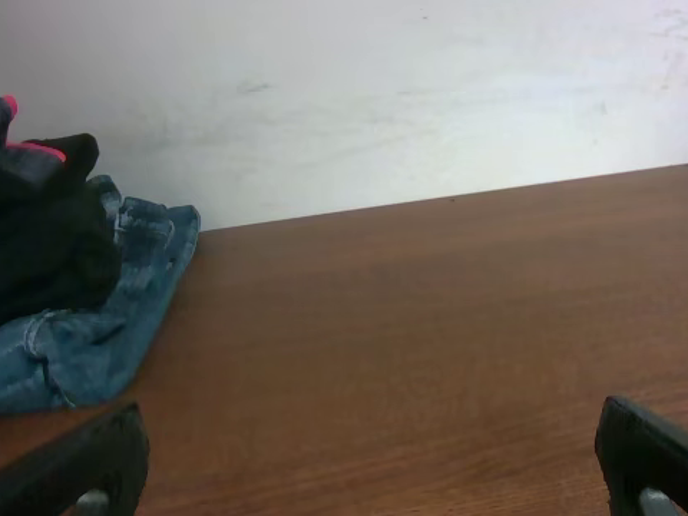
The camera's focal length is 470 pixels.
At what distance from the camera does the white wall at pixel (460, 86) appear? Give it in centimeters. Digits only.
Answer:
57.6
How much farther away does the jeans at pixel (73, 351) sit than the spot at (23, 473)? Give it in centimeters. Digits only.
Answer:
28.8
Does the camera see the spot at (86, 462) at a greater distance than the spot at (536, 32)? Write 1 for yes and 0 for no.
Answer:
0
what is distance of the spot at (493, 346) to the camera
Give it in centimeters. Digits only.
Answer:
37.2
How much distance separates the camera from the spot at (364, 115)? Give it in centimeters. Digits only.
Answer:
58.5
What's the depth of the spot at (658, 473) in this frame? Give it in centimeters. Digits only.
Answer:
7.1
